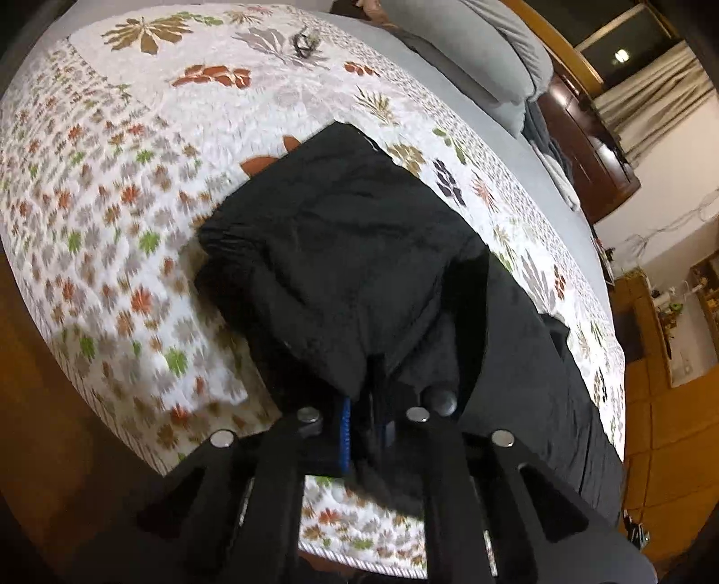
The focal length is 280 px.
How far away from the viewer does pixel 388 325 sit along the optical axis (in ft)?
0.418

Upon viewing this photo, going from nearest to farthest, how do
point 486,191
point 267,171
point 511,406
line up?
point 267,171, point 511,406, point 486,191

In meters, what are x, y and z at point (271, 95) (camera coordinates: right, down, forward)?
(-0.085, -0.188, 0.201)

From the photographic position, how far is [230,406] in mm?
120

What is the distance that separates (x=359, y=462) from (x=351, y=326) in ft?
0.215

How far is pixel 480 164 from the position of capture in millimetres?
504

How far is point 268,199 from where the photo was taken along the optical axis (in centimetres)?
12.1

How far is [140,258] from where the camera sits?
0.108m

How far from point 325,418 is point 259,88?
0.275 m

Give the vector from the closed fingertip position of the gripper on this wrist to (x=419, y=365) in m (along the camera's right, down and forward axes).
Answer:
(0.030, 0.001, 0.005)

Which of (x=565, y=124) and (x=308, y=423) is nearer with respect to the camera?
(x=308, y=423)

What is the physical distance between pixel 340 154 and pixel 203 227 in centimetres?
8.9

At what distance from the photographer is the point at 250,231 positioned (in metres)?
0.109

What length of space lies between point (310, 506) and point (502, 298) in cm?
19.2

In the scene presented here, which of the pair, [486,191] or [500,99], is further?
[500,99]

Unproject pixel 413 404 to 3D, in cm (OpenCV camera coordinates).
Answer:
(1.7, 3.6, 8.5)

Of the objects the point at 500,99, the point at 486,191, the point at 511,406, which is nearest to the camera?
the point at 511,406

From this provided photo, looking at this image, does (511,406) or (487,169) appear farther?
(487,169)

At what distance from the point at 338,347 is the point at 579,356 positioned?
553 mm

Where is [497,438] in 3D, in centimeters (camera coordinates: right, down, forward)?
(3.8, 4.0, 6.2)

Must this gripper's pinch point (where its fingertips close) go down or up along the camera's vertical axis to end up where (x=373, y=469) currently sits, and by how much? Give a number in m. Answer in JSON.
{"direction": "down", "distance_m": 0.049}

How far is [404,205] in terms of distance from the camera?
0.517 ft

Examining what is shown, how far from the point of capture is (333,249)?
0.125 m

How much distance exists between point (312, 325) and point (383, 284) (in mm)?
41

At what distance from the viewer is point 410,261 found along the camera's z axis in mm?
144

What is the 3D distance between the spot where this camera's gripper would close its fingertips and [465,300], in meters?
0.079

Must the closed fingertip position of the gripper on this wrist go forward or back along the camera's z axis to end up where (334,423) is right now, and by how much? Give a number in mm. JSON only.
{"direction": "back", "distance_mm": 54}
